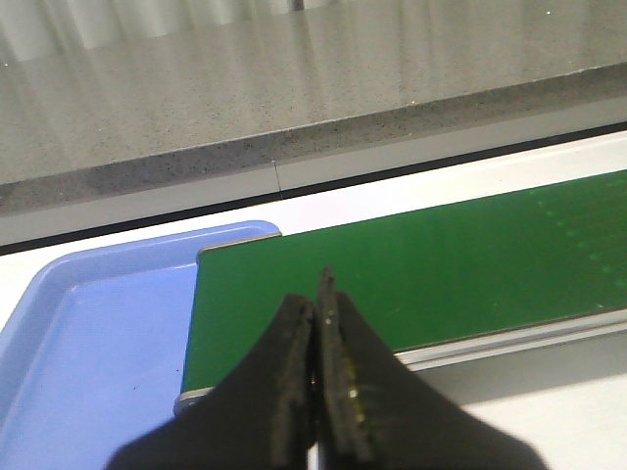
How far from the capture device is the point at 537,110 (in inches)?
23.13

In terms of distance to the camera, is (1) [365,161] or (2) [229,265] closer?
(2) [229,265]

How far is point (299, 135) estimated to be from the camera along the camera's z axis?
573 millimetres

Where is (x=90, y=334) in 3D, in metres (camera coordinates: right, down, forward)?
(-0.216, 0.117, 0.467)

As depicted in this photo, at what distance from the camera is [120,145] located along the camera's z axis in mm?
600

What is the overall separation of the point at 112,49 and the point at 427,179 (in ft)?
2.684

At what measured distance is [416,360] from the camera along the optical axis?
0.319m

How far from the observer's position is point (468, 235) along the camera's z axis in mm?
397

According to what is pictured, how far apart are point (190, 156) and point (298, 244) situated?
0.716 ft

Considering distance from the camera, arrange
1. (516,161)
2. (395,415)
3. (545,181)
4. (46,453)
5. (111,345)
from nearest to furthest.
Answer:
1. (395,415)
2. (46,453)
3. (111,345)
4. (545,181)
5. (516,161)

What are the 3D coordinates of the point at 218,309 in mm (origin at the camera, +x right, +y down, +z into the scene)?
(-74, 75, 375)

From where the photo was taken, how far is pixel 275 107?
0.634m

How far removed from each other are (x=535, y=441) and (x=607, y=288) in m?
0.114

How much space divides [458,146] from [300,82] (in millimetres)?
246

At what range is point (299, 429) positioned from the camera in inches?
2.93

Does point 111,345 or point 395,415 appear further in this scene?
point 111,345

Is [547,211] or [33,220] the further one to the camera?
[33,220]

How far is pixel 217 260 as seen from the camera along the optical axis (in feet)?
1.388

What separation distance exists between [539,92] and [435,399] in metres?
0.591

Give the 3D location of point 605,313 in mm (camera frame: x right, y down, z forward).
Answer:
(189, 65, 314)

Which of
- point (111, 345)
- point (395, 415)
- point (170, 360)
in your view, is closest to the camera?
point (395, 415)

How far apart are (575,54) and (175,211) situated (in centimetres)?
54.8

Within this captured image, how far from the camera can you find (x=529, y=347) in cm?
32.6
